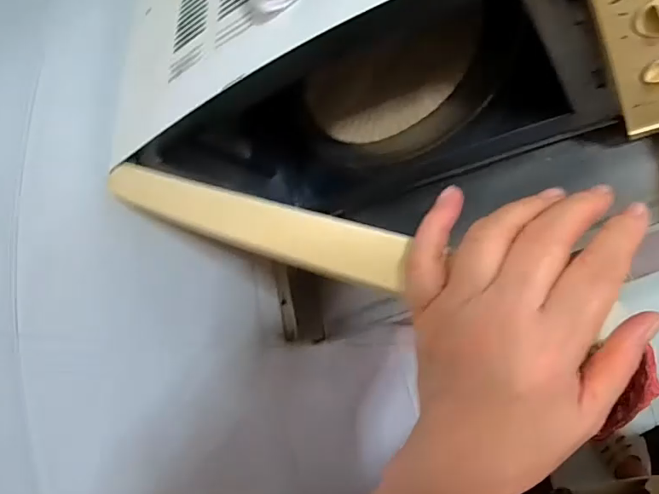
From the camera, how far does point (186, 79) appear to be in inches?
15.38

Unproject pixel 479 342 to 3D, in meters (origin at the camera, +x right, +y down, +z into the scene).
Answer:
(0.056, 0.037, 0.192)

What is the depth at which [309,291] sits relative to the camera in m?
0.658

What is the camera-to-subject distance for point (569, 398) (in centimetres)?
18.4

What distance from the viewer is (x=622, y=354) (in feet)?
0.642

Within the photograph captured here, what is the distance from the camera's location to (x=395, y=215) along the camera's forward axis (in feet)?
2.003

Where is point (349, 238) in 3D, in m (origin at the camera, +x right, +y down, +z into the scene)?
(0.010, -0.004, 0.264)

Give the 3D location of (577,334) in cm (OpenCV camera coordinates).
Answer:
(9.0, 3.3, 17.6)

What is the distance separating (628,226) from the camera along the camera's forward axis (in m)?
0.184

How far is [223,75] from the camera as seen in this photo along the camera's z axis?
0.359 metres

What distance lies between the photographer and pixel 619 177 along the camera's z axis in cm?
45.6

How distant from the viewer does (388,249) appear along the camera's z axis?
9.82 inches
